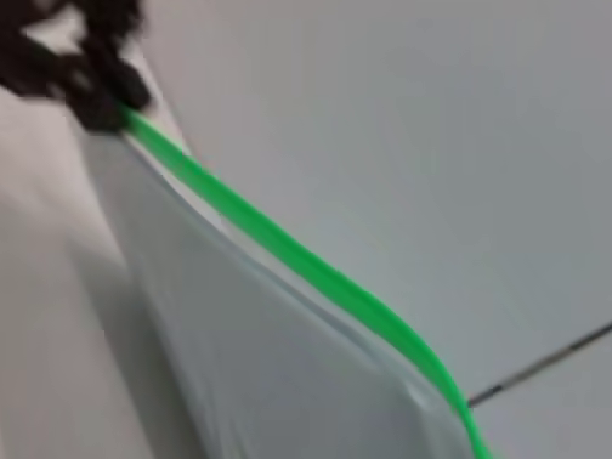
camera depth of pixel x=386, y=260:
48.8 centimeters
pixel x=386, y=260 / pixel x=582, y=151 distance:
14.1 centimeters
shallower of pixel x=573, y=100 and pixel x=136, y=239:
pixel x=136, y=239
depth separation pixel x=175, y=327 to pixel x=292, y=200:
17.5 centimeters
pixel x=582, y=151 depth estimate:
42.7 centimeters
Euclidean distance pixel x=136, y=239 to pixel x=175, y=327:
4.7 centimeters
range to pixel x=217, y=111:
57.4 centimeters
